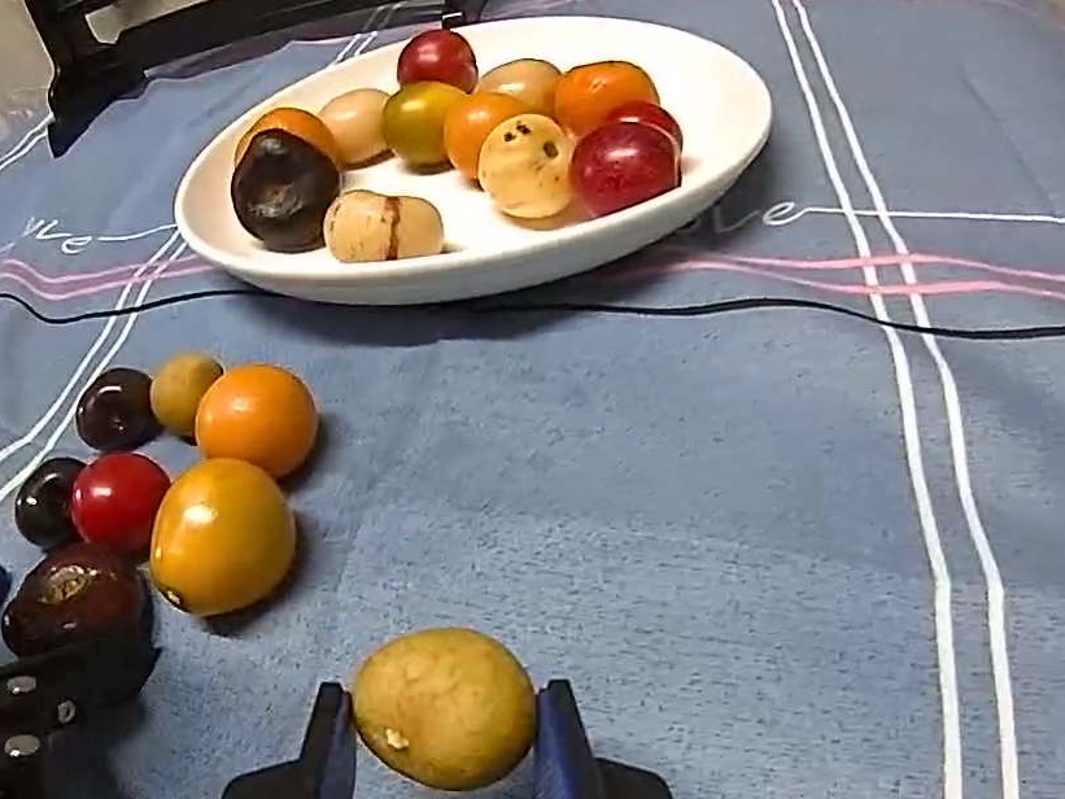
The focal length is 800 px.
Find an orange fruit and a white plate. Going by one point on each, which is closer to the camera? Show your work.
Orange fruit: pixel (254, 415), depth ≈ 21.8 cm
White plate: pixel (708, 87), depth ≈ 30.4 cm
Depths: 21.8 < 30.4
Closer: orange fruit
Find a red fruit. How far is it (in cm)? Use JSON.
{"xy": [118, 492], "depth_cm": 21.7}
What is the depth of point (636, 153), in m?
0.237
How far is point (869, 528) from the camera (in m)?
0.173
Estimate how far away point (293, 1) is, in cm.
51.5
